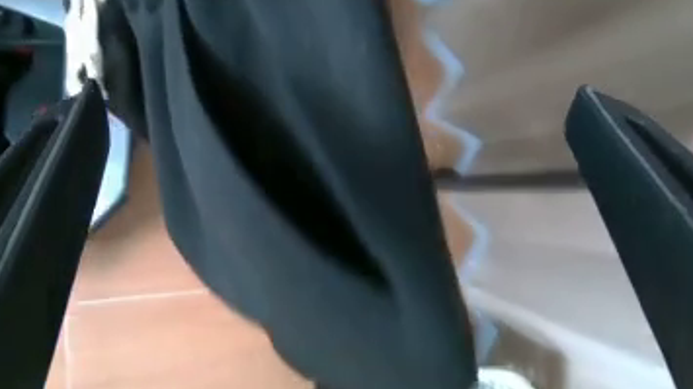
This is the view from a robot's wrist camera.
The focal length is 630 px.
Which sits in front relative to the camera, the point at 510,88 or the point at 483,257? point at 510,88
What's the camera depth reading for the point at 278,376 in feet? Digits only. 4.2
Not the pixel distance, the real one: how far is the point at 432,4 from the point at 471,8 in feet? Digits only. 0.5
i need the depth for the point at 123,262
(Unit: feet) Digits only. 3.9
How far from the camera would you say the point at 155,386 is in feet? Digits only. 4.0
